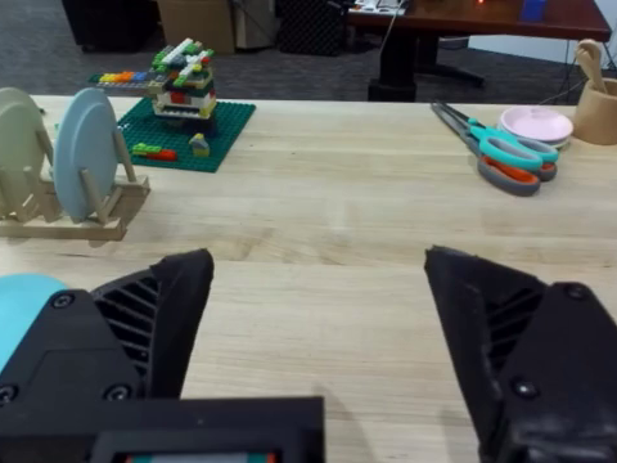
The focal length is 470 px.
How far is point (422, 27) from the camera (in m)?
1.240
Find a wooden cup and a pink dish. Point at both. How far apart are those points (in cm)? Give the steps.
Wooden cup: pixel (606, 108), depth ≈ 51.9 cm
Pink dish: pixel (536, 124), depth ≈ 53.9 cm
Difference across the image ≈ 6.9 cm
Depth difference = 53.9 − 51.9 = 2.0 cm
Distance = √(difference across the image² + depth difference²) = √(6.9² + 2.0²) = 7.2 cm
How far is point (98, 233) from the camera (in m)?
0.423
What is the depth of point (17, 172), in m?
0.418
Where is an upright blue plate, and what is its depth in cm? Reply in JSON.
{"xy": [86, 153], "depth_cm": 39.0}
